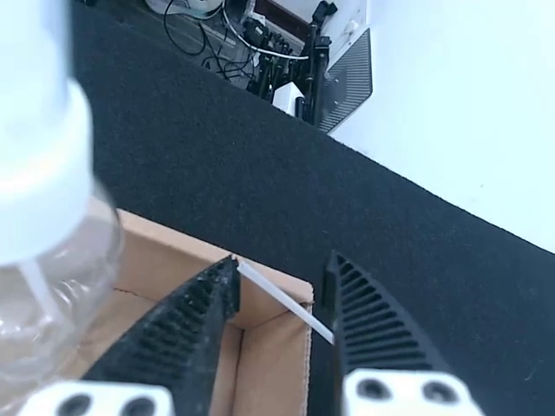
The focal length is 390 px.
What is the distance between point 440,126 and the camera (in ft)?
1.552

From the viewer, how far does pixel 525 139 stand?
39.5 centimetres

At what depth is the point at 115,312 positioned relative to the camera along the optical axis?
15.1 cm

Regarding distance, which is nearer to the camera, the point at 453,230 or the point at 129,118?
the point at 129,118

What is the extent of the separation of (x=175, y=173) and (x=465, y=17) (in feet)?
1.526

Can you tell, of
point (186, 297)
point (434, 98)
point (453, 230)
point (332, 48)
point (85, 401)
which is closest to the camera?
point (85, 401)

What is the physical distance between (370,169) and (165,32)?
0.460m

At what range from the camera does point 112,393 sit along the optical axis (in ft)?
0.242

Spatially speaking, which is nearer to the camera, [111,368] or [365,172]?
[111,368]

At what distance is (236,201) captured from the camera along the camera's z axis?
0.189 metres

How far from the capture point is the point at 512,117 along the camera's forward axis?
0.410m

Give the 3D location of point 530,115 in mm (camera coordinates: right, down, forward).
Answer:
(259, -88, 398)

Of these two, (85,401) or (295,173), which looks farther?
(295,173)

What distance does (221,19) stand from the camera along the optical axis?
0.629 metres

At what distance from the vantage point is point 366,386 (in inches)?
3.09

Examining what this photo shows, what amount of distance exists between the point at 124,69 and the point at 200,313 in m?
0.133

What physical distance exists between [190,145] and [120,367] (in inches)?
4.80

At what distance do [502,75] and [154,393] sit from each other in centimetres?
47.8

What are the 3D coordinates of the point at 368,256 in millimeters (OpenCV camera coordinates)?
(53, 30, 219)

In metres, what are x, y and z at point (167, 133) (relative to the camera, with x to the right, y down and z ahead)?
(-0.049, -0.032, 0.184)

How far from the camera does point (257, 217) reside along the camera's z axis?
19.1 centimetres

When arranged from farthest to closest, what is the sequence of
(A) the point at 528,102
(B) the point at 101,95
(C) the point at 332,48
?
1. (C) the point at 332,48
2. (A) the point at 528,102
3. (B) the point at 101,95

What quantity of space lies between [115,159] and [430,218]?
7.51 inches
